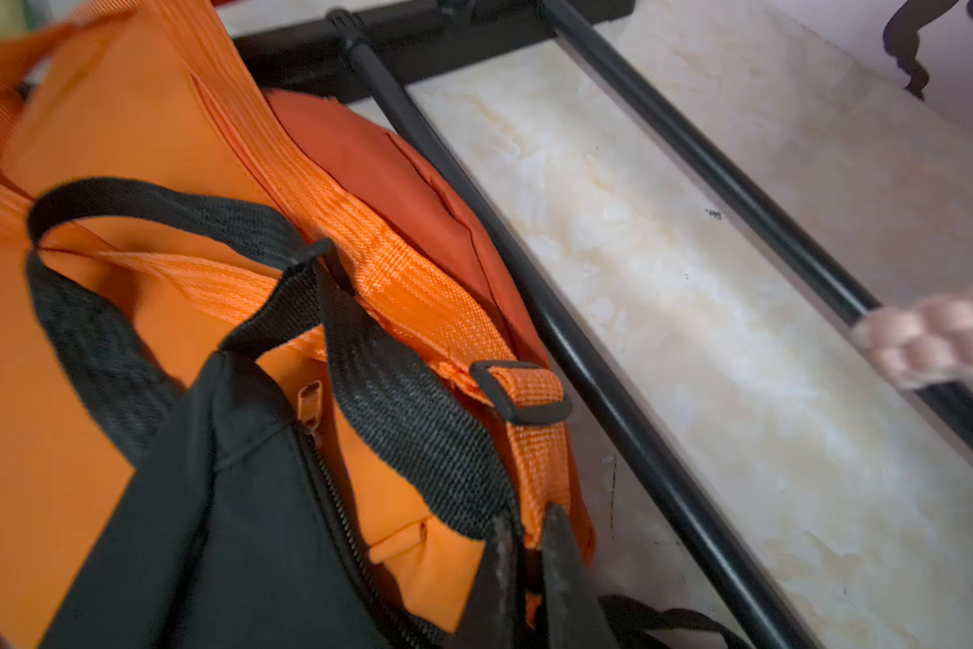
offset from gripper axis to the orange bag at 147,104: Left 0.18 m, up 0.09 m
the black webbing strap at 128,413 horizontal offset from tool tip: Left 0.14 m
the black webbing strap at 128,413 approach depth from the fingertips: 0.04 m
